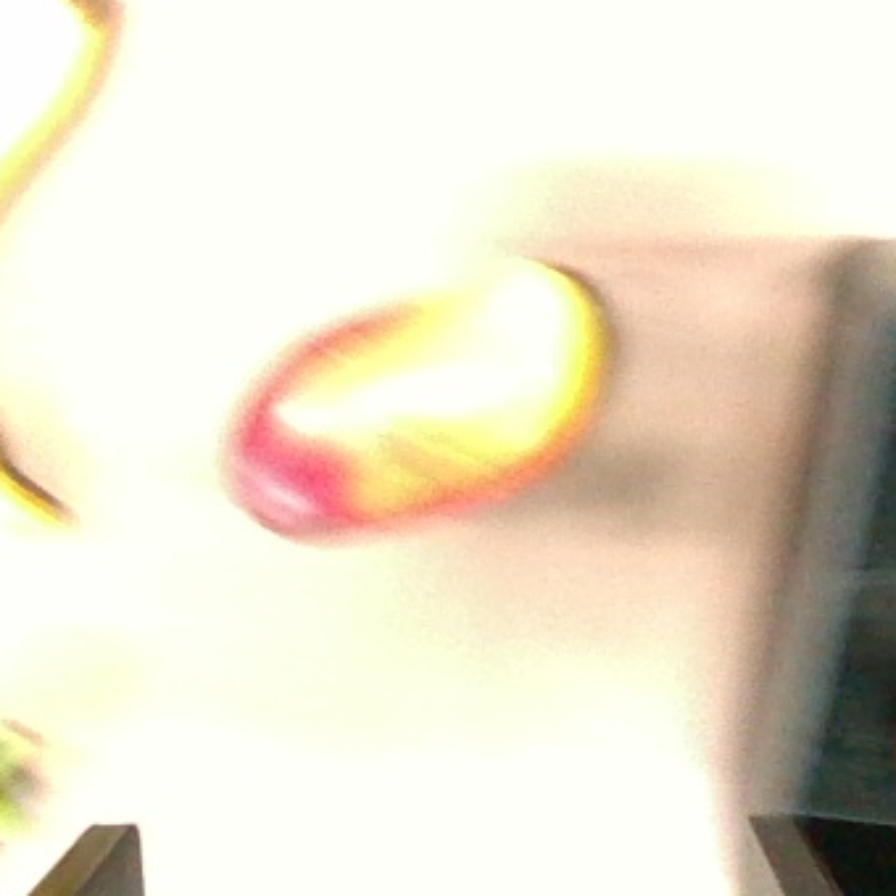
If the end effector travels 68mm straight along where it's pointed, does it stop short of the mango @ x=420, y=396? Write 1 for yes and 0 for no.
1

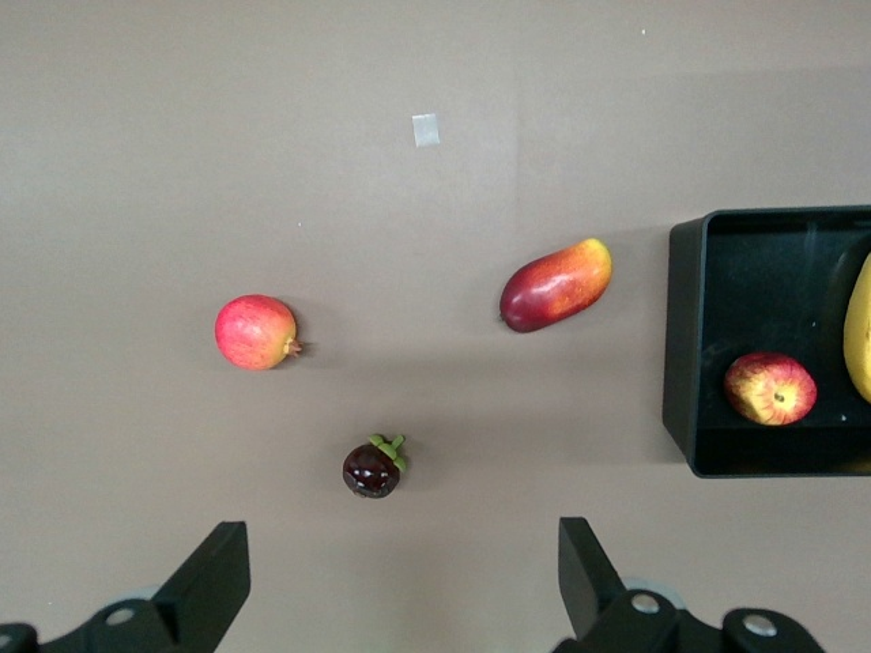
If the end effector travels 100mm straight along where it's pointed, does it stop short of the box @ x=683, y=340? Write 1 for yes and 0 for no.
1

